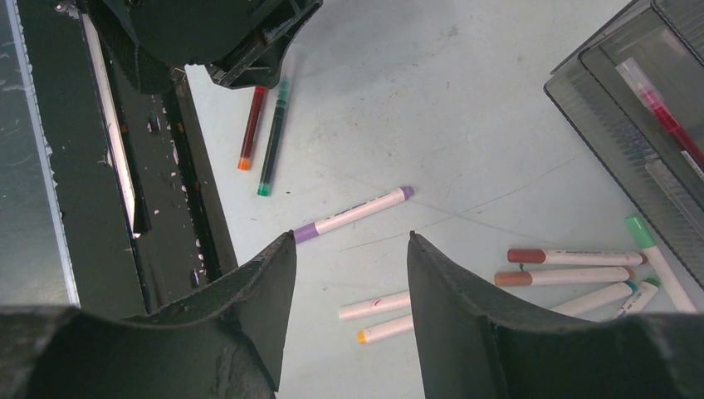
Would a small rightward step of the gripper, as seen by the wrist camera, shrink its side-to-side gap to the teal-capped marker located at (673, 286)?
Answer: yes
Would it be false to say the purple marker located at (360, 211) is to the left of the teal-capped marker located at (673, 286) from the camera's view?
Answer: no
